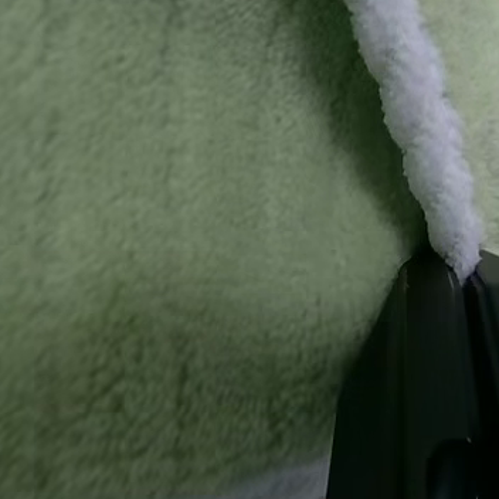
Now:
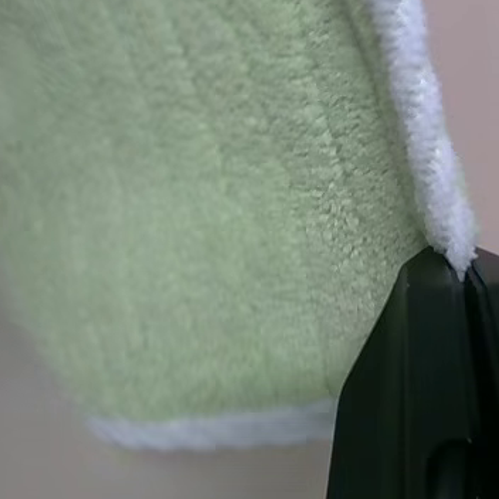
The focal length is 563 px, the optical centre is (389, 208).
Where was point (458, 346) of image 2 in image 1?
on the gripper
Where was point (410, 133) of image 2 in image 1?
moved
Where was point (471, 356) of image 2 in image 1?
on the gripper
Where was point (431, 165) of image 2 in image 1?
moved
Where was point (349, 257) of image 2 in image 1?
moved
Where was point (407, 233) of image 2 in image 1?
moved
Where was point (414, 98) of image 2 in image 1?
moved
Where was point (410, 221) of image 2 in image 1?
moved
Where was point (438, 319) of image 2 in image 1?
on the gripper
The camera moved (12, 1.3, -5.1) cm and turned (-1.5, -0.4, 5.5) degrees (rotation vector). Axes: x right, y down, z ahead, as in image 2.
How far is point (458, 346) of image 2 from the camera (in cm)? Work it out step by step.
In image 1: it moves with the camera, so can't triangulate
Depth: about 6.9 cm
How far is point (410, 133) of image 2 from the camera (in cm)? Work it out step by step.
In image 1: it moved, so can't triangulate
Depth: about 8.2 cm
